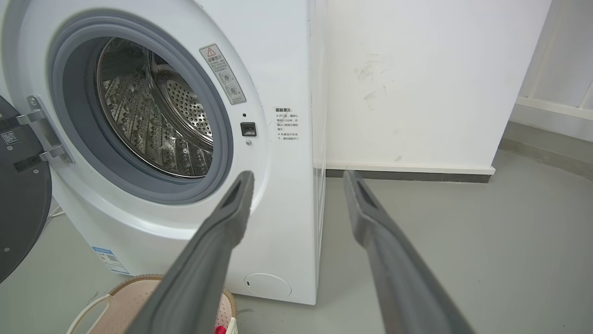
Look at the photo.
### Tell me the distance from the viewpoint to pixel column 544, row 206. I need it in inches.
Approximately 31.3 inches.

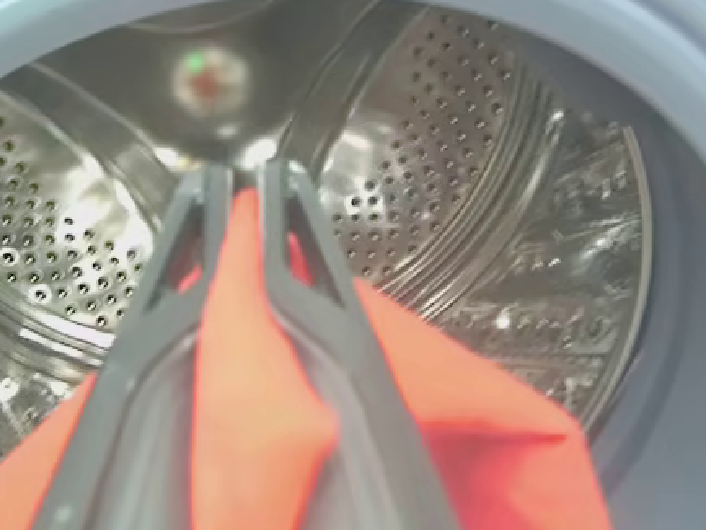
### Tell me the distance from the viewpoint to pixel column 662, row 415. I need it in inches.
Approximately 12.7 inches.

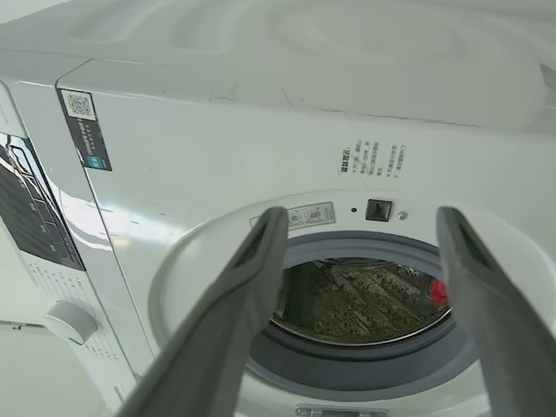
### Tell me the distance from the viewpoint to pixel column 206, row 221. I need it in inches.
Approximately 13.8 inches.

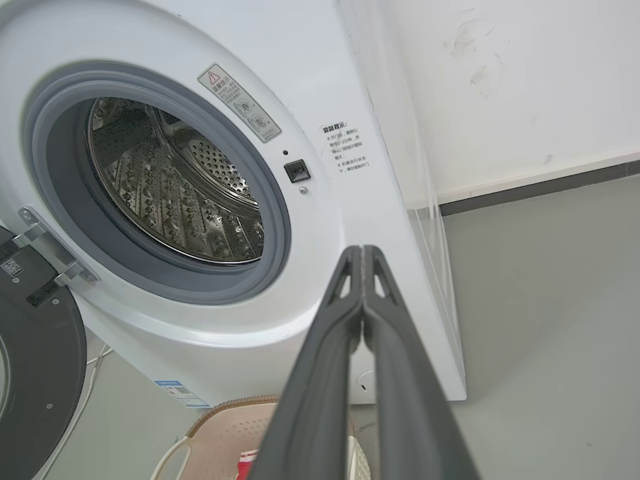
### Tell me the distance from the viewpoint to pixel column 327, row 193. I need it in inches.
Approximately 14.0 inches.

